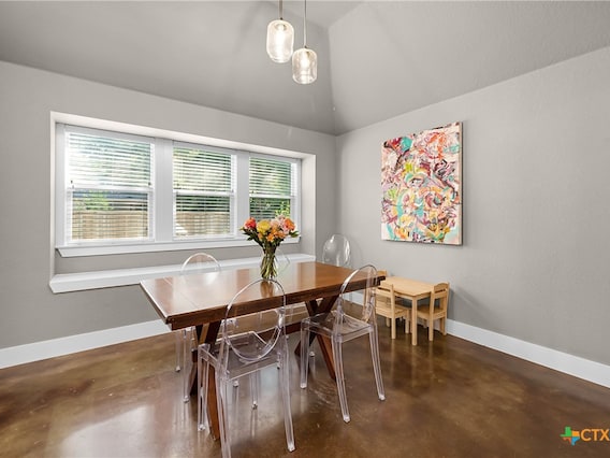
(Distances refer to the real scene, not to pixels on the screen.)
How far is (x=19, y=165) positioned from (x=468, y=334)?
451 centimetres

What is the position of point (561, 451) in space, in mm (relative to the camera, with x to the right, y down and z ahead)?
(1425, 1232, 1657)

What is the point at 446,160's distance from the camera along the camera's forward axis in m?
3.23

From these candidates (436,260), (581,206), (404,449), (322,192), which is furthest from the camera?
(322,192)

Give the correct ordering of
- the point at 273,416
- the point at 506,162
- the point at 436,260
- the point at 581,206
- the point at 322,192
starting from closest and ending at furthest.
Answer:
the point at 273,416 < the point at 581,206 < the point at 506,162 < the point at 436,260 < the point at 322,192

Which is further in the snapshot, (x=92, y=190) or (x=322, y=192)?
(x=322, y=192)

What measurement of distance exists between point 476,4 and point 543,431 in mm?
3105

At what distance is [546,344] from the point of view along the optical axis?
8.57 ft

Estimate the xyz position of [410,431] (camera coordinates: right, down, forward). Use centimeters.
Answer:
(64, 122, 181)

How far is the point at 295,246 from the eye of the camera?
191 inches

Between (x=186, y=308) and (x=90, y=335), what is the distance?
2035 millimetres

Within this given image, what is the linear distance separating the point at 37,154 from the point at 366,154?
360cm

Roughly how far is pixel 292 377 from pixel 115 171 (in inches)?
112

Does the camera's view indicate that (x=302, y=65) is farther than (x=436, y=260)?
No

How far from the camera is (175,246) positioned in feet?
12.1

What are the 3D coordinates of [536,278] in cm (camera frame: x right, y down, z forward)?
(207, 44, 266)

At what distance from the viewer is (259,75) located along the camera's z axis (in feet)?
11.2

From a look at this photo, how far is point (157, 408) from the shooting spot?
2.07m

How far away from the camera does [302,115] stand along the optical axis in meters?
4.13

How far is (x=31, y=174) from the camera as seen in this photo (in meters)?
2.69

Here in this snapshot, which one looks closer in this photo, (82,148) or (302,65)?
(302,65)

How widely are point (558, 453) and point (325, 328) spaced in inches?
57.1

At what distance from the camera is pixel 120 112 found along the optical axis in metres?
3.04
